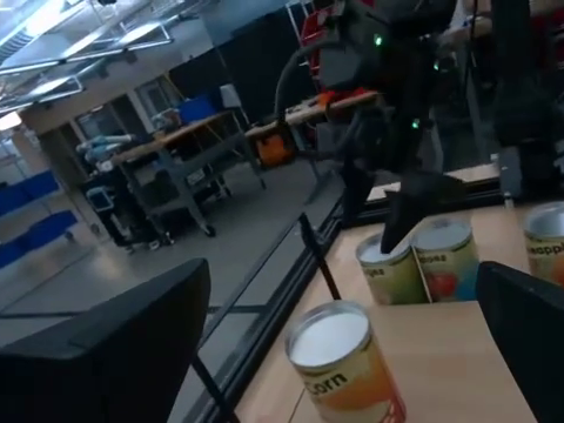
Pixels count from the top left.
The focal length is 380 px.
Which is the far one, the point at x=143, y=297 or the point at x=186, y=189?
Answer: The point at x=186, y=189, I'd say.
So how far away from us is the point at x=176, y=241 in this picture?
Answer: I'd say 3.94 meters.
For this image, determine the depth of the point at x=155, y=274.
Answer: 3.39 meters from the camera.
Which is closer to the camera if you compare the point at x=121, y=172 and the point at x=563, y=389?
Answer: The point at x=563, y=389.
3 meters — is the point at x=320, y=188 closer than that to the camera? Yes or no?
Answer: No.
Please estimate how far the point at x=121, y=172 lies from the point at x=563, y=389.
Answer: Straight line: 4.15 meters.
